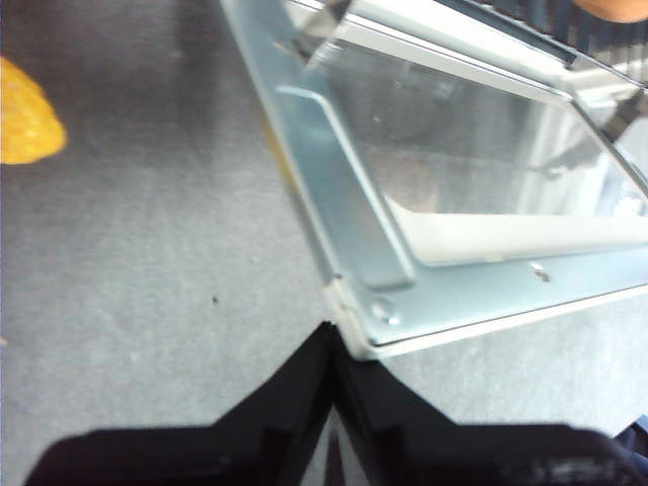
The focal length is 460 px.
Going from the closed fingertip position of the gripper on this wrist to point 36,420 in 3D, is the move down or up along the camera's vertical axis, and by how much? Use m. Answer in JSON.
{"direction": "down", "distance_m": 0.043}

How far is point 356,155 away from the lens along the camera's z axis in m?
0.130

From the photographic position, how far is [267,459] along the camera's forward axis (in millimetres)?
59

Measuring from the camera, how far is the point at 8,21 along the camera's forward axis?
0.169 meters

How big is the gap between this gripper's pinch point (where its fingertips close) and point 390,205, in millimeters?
43

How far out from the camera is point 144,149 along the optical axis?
204 millimetres

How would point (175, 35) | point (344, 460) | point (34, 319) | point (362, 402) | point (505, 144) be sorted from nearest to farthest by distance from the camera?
point (362, 402), point (344, 460), point (34, 319), point (175, 35), point (505, 144)

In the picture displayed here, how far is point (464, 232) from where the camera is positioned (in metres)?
0.161

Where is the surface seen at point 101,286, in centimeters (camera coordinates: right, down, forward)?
(-9.9, 1.8, 19.9)

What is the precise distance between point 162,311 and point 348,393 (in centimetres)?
14.7

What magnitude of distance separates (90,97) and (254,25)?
0.090 metres

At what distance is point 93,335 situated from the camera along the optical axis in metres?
0.199

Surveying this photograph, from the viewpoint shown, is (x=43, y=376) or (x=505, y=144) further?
(x=505, y=144)

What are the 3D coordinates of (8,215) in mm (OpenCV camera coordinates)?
(-123, -11, 176)

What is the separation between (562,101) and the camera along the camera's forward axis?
36.2 centimetres

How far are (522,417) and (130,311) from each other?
378 mm

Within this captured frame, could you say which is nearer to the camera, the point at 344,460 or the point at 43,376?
the point at 344,460

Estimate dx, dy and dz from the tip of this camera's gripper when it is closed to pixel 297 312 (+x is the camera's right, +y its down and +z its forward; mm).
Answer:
(-21, 10, 139)

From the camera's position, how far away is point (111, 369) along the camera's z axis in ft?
0.670

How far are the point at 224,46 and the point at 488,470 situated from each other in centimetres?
22.0

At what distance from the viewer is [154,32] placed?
202mm

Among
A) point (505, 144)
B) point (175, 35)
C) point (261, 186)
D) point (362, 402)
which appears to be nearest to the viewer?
point (362, 402)

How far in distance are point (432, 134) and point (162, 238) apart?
19.3 cm

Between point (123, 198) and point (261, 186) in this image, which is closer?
point (123, 198)

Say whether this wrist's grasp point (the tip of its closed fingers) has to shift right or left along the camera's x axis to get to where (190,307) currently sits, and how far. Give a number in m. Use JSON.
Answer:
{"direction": "left", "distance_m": 0.069}

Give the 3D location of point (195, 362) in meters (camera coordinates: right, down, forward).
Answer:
(-0.067, 0.059, 0.228)
